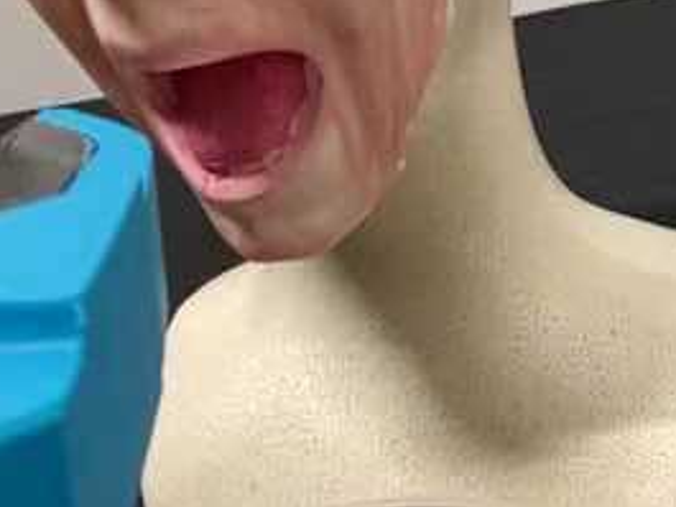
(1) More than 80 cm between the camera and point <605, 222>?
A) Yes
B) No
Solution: B)
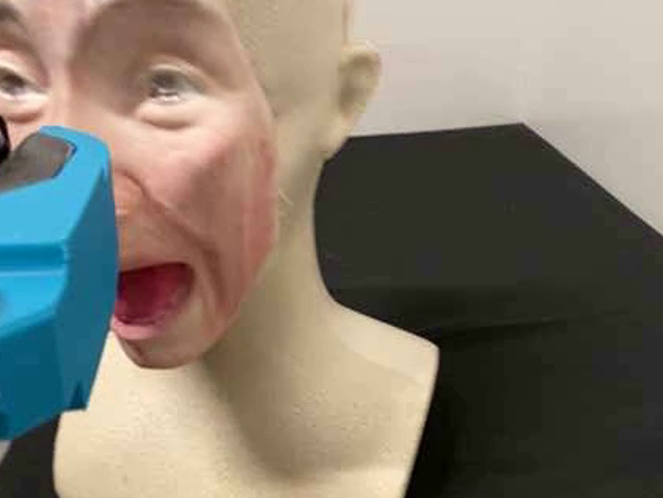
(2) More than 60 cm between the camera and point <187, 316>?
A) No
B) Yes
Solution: A)
